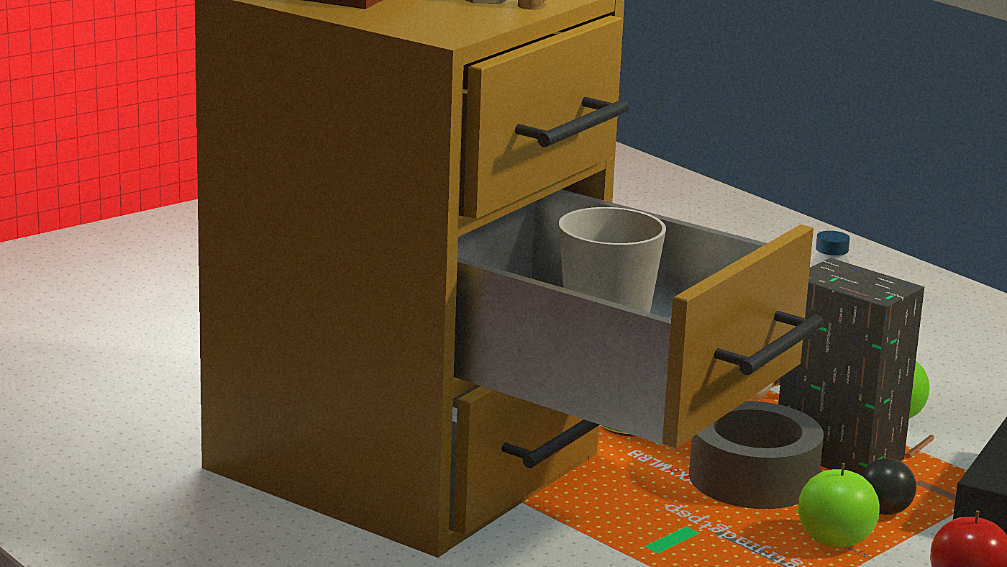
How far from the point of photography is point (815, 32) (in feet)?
22.627

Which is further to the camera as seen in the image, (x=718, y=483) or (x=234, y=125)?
(x=718, y=483)

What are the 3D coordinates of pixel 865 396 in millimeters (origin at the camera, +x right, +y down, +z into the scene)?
(309, 97, 1854)

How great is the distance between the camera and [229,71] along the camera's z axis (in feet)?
5.593

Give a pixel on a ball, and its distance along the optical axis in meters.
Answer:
(891, 484), 1.798 meters

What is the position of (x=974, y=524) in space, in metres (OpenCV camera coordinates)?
(0.366, 0.187, 1.689)

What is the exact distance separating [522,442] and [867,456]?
31.3 centimetres

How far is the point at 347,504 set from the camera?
1768 mm

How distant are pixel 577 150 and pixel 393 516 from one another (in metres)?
0.328

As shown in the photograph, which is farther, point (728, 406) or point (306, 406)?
point (306, 406)

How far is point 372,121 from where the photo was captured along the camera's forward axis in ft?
5.367

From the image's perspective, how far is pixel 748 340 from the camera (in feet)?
5.397

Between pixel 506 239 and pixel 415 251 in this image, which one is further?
pixel 506 239

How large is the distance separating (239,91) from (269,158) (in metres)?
0.058

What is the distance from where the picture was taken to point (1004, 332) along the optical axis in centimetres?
220.5

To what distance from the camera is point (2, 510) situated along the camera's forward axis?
69.83 inches

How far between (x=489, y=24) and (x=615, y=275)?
0.703 feet

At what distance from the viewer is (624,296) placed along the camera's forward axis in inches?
66.24
